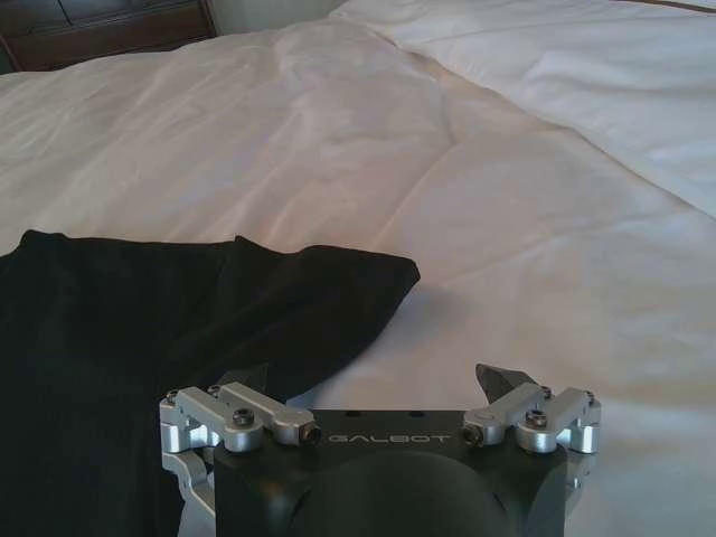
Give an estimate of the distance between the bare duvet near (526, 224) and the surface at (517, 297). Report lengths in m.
0.072
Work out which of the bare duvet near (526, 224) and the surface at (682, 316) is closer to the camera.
surface at (682, 316)
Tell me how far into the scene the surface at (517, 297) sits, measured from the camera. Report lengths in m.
0.261
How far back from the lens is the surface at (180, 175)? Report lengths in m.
0.484
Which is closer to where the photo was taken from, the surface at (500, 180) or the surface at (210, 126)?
surface at (500, 180)
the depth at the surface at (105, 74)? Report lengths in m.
1.038
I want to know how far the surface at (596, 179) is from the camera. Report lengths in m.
0.341
